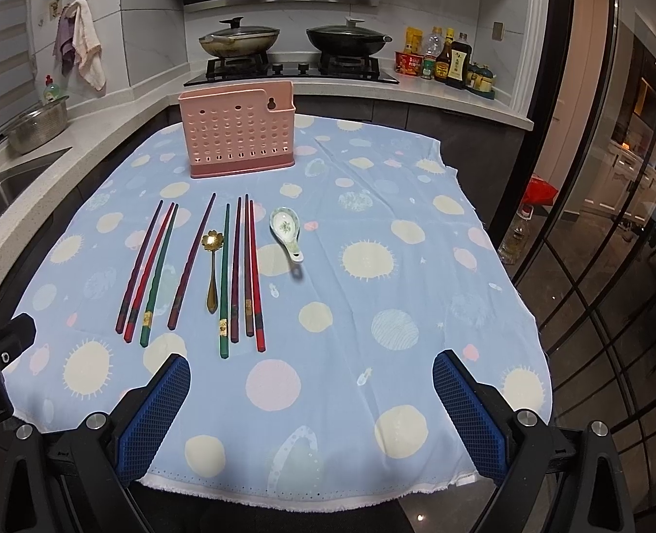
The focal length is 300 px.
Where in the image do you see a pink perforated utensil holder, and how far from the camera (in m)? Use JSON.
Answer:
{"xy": [239, 135], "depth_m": 0.437}

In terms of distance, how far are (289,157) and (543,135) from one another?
1103 mm

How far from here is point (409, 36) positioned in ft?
3.580

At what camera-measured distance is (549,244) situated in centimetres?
90.5

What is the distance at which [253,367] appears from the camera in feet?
0.810

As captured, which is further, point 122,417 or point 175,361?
point 175,361

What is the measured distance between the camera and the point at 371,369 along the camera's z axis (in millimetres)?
253

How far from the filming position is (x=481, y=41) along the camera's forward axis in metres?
1.046

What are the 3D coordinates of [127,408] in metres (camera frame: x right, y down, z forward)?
(-0.060, 0.042, 0.068)

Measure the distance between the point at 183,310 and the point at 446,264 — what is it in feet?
1.017

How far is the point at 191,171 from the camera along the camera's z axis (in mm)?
467

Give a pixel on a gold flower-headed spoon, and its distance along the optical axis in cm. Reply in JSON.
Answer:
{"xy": [213, 262], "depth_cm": 33.3}

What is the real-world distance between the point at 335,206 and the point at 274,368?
0.830 ft

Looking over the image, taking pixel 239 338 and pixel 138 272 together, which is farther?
pixel 138 272

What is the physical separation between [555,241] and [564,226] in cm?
33.9

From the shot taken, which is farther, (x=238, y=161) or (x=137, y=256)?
(x=238, y=161)

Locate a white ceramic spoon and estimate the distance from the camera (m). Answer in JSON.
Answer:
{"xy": [288, 233], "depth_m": 0.372}

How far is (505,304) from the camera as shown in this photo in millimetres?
319

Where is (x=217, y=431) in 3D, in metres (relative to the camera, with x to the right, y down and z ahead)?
(-0.086, 0.131, 0.202)

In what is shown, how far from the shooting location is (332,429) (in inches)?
8.36
